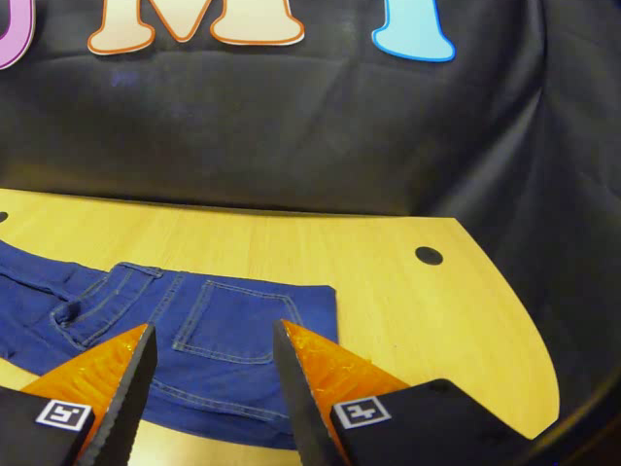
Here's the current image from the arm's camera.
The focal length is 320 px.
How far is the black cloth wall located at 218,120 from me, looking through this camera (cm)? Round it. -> 48 cm.
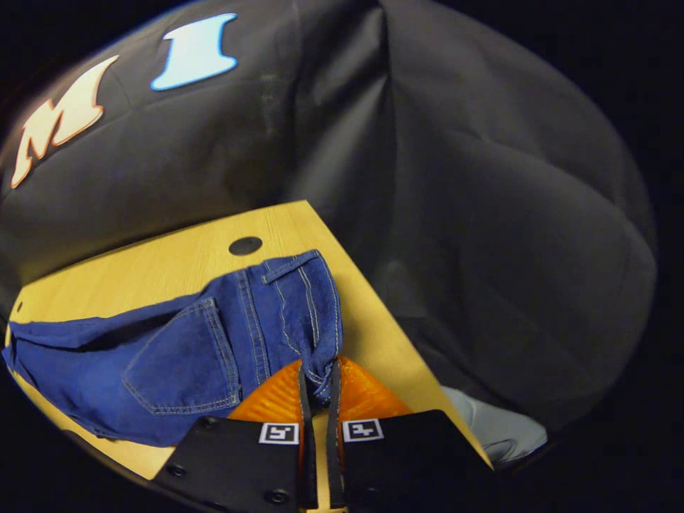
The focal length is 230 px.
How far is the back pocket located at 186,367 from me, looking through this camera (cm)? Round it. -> 12 cm.
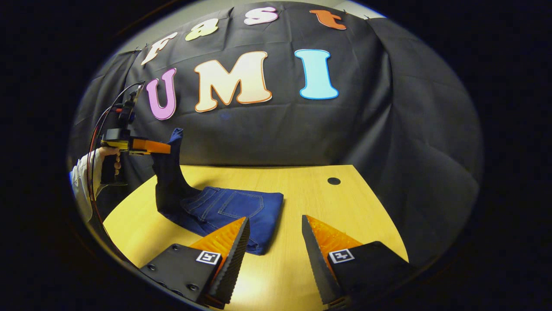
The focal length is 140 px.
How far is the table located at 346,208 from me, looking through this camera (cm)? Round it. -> 37 cm.
